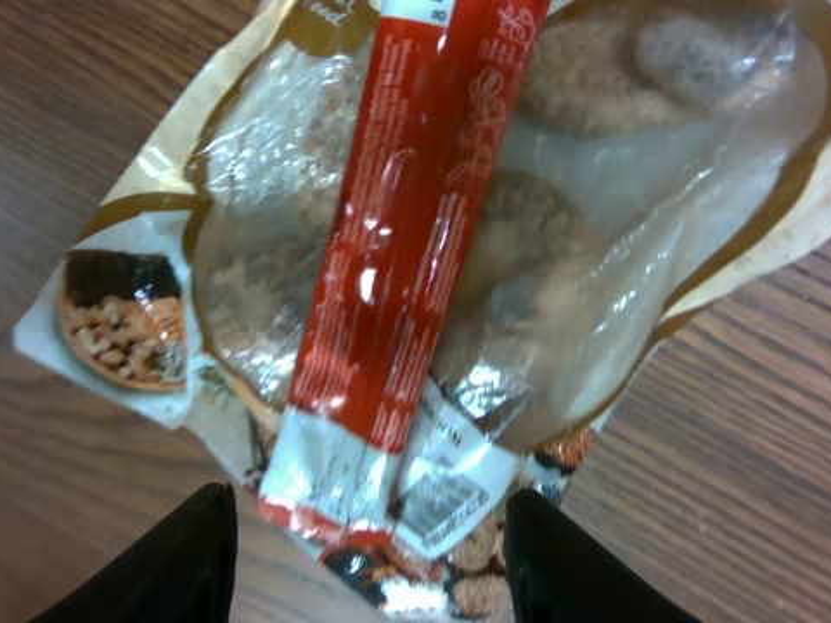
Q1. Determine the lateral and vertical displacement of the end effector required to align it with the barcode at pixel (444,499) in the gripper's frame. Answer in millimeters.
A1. 16 to the right, 24 down

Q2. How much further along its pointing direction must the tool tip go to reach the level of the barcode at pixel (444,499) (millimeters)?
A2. 29

